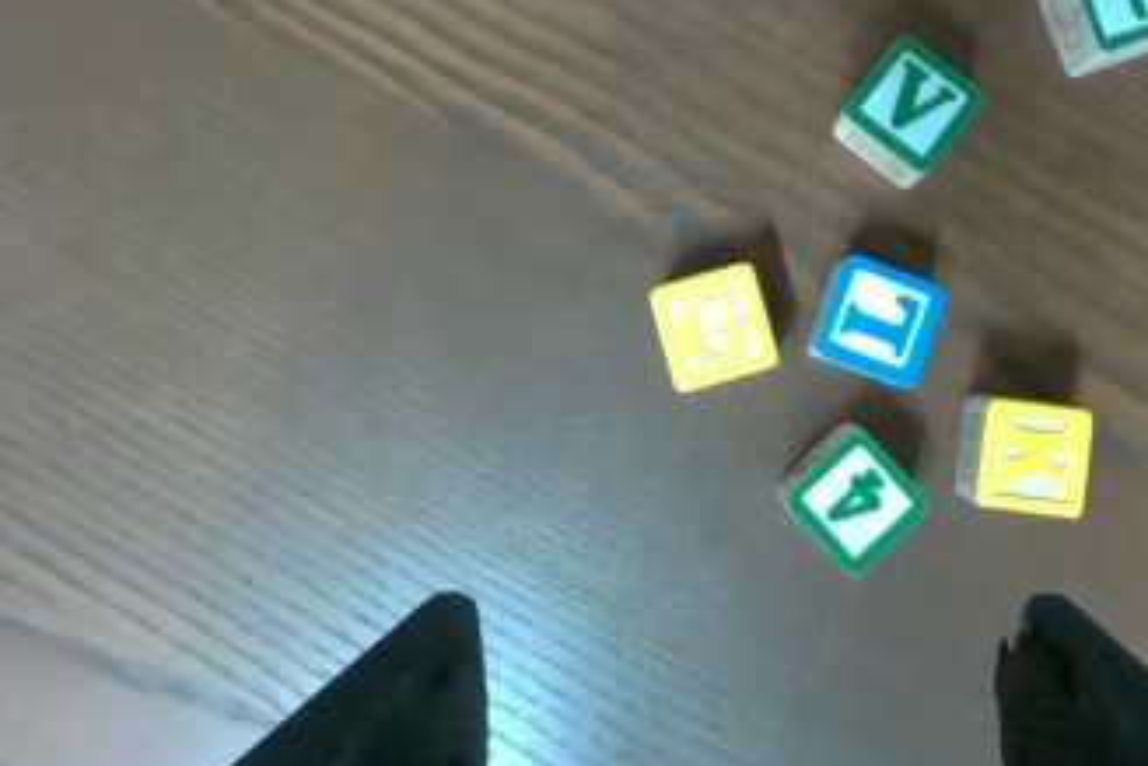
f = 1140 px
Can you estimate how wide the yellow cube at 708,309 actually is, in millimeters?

30 mm.

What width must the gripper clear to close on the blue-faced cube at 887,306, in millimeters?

32 mm.

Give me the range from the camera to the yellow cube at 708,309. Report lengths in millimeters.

319 mm.

